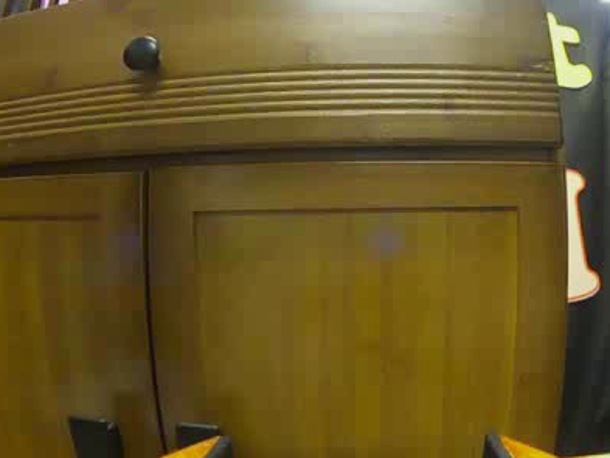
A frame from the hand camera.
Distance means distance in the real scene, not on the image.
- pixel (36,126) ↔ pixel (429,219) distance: 28.6 cm
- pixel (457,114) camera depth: 28.1 cm
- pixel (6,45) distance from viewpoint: 33.2 cm
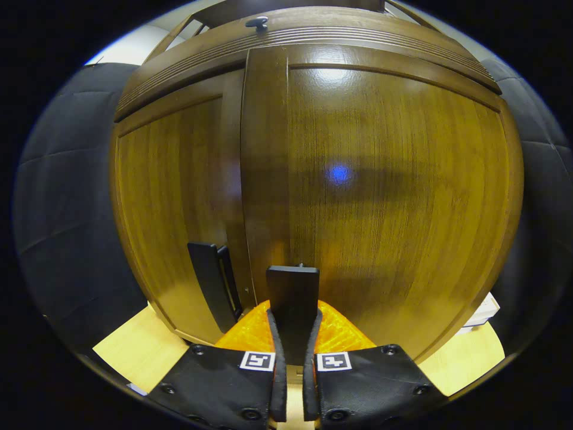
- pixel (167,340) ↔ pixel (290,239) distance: 49.8 cm
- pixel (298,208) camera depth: 13.8 cm
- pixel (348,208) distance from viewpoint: 13.1 cm
